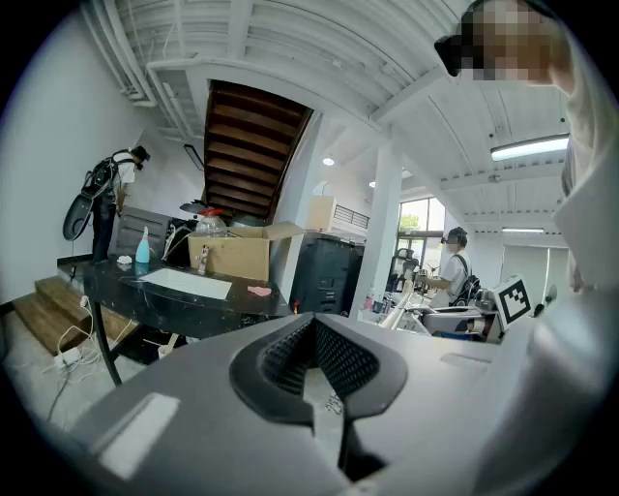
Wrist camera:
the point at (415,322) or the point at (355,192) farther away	the point at (355,192)
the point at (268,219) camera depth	9.0 feet
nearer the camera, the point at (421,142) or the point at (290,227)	the point at (290,227)
